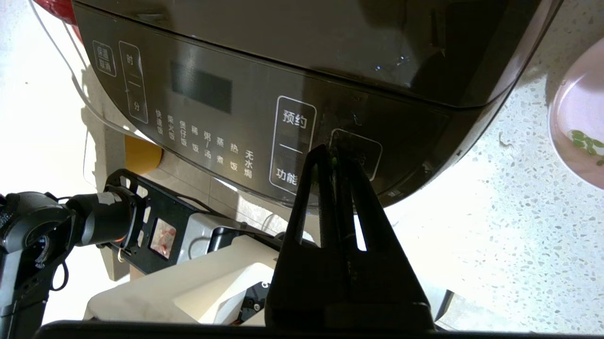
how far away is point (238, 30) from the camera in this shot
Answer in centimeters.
12.4
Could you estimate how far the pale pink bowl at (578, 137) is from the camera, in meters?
0.238
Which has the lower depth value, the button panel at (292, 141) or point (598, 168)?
button panel at (292, 141)
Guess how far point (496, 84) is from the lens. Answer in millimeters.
90
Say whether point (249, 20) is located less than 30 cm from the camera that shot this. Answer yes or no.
Yes.
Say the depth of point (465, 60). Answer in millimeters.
88
